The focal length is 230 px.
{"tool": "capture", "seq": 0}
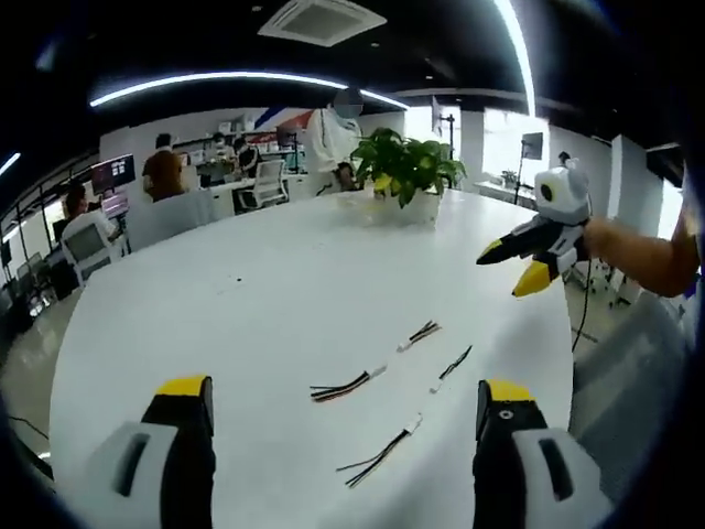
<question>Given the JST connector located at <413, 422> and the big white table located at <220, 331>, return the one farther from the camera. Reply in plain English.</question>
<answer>That's the big white table.</answer>
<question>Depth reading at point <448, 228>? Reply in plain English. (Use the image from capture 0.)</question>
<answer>The depth is 72.9 centimeters.</answer>
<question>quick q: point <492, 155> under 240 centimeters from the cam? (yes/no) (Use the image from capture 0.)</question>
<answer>No</answer>
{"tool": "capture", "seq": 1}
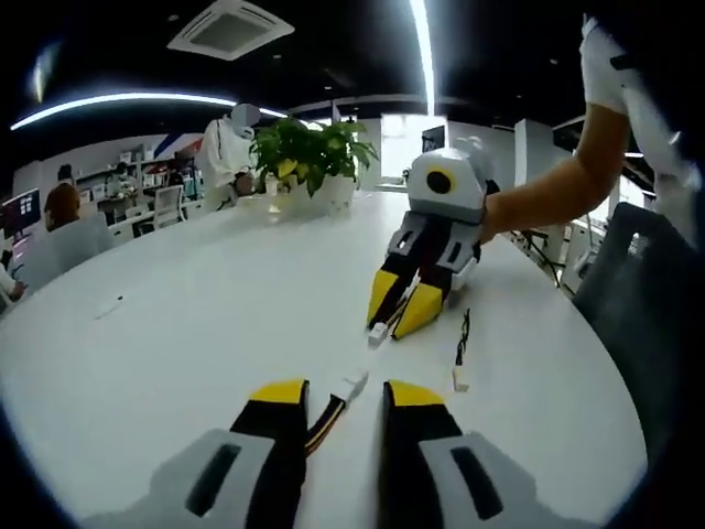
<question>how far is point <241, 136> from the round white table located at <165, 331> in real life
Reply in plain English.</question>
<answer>Estimated: 153.3 centimeters.</answer>
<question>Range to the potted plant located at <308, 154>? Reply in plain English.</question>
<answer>Close to 55.6 centimeters.</answer>
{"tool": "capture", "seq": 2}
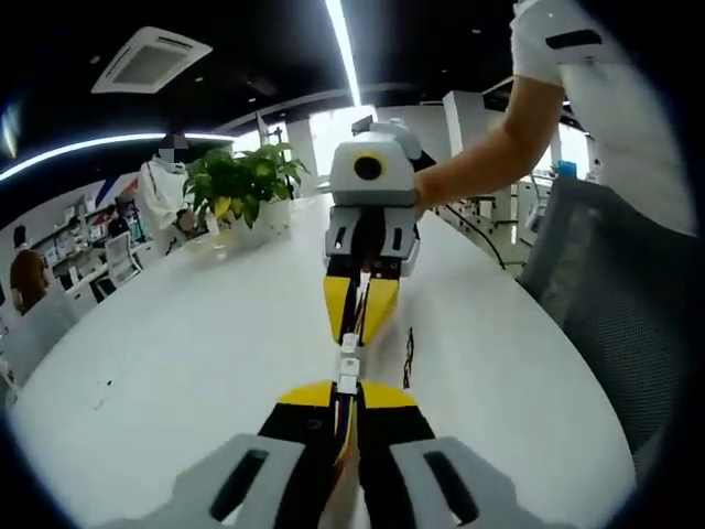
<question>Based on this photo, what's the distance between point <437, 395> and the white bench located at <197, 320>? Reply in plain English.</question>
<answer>My estimate is 35.7 centimeters.</answer>
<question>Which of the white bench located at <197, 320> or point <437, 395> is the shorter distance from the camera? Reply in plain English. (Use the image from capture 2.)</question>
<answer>Point <437, 395> is nearer the lens.</answer>
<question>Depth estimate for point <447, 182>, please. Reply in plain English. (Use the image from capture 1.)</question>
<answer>Its depth is about 18.2 centimeters.</answer>
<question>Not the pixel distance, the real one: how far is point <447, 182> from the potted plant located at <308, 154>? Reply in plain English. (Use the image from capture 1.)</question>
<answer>48.5 centimeters</answer>
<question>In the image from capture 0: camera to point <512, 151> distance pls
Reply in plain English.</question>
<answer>It's 349.3 centimeters away.</answer>
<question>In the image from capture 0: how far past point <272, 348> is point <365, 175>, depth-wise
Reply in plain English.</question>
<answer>It's 46.6 centimeters farther away.</answer>
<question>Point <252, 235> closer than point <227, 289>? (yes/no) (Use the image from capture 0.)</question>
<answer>No</answer>
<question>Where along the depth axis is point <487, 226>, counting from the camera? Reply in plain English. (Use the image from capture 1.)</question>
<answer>Maybe 22.5 centimeters.</answer>
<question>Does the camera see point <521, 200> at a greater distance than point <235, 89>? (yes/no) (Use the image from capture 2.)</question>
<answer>No</answer>
